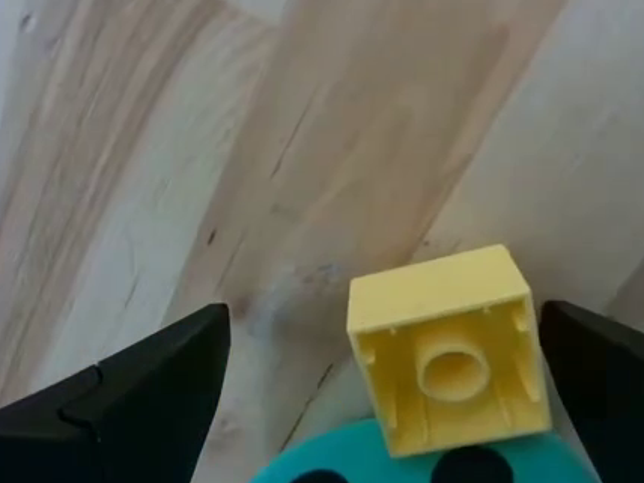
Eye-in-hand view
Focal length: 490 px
Which is nearer to the camera, would you say: point <115, 414> or point <288, 288>?
=> Point <115, 414>
Estimate depth: the pale yellow block at pixel <450, 346>. Answer in cm. A rough figure will do. Write numbers in words.
=> Eight centimetres
Please tell me the depth of point <531, 452> as seen from the camera. Answer in cm. A rough figure will do. Write numbers in words.
=> Nine centimetres
